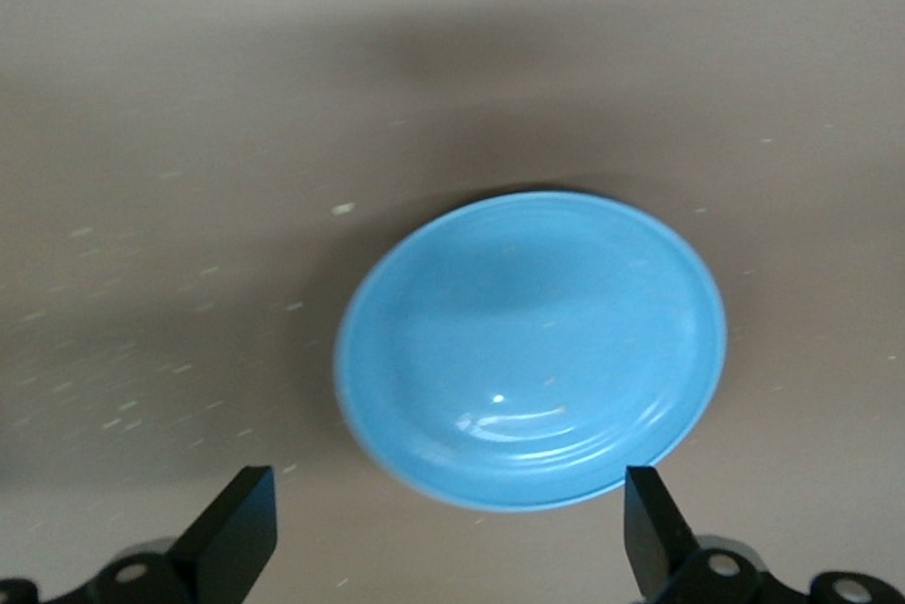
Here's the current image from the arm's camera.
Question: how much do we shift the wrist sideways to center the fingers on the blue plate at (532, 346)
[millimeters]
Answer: right 33 mm

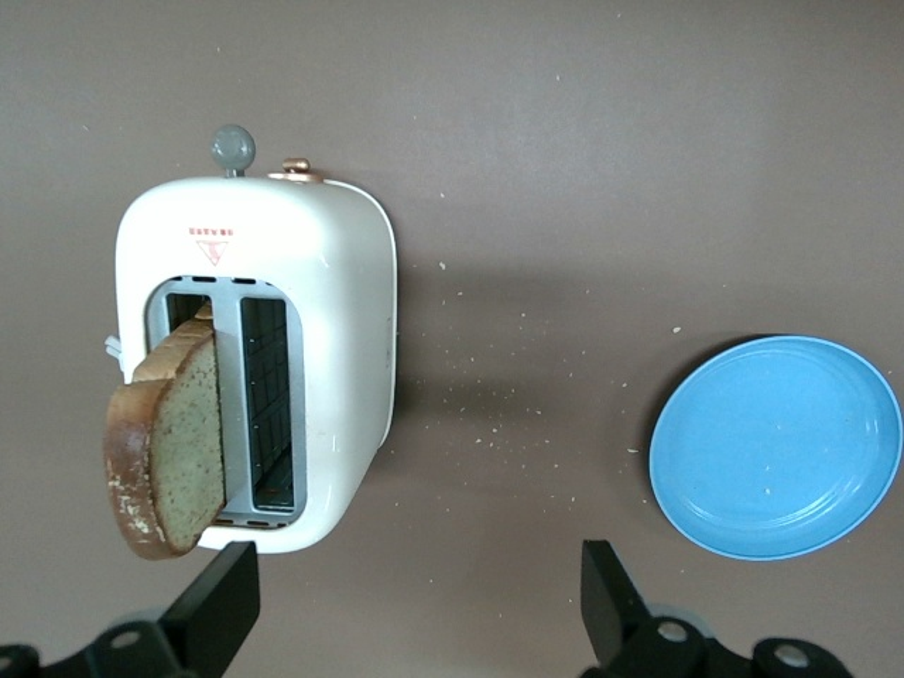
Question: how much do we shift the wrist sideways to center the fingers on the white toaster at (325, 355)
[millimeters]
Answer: left 61 mm

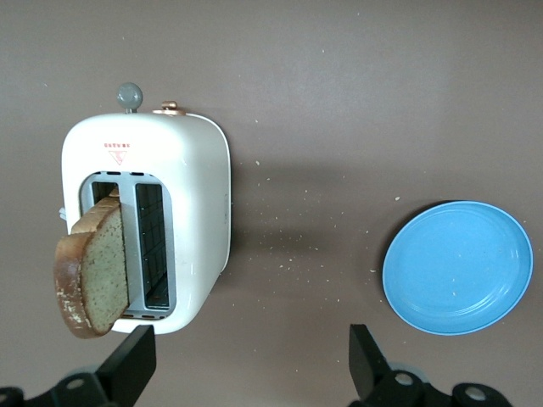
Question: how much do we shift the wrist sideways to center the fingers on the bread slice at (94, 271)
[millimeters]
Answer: left 135 mm

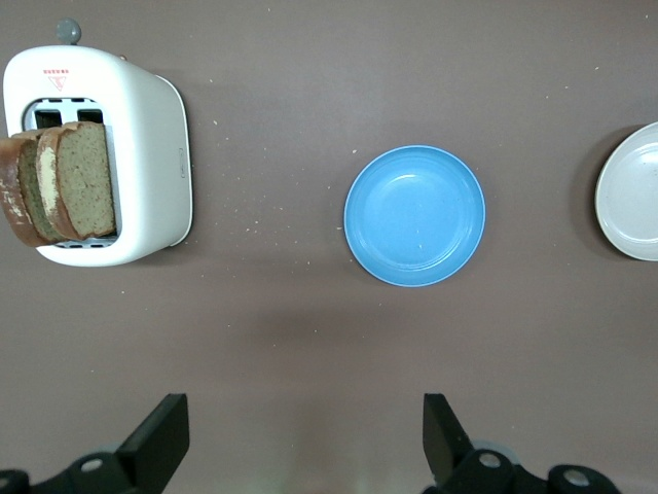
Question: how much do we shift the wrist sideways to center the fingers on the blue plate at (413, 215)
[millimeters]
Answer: right 126 mm

